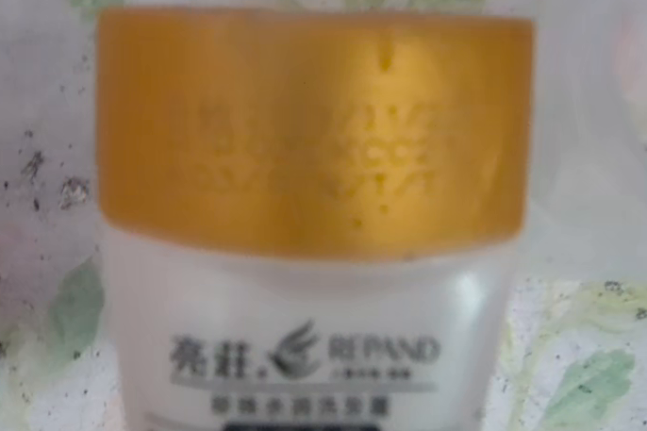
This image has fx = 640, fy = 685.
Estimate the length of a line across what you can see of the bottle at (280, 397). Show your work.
Actual span ≈ 3.7 cm
Edges: (122, 395), (482, 401)
Span in pixels = sqrt((482 - 122)^2 + (401 - 395)^2) = 360 px
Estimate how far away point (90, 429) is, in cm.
21.6
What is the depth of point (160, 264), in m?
0.061
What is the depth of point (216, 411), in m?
0.061
